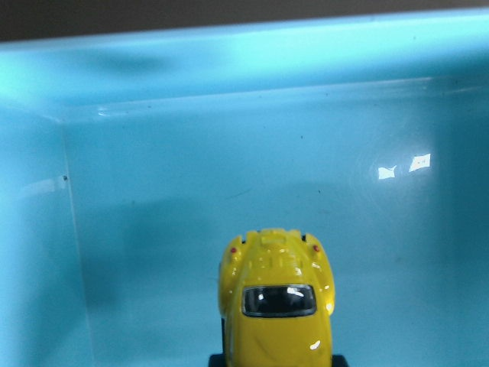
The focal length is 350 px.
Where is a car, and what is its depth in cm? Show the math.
Pixel: (276, 274)
Edges: (218, 297), (334, 297)
Apparent size = 334 - 218 = 116 px
Real size ≈ 4.7 cm
Distance from the camera = focal length * real size / apparent size = 350 * 4.7 / 116 = 14.2 cm
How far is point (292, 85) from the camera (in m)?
0.23
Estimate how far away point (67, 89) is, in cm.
20.1
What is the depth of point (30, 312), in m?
0.20
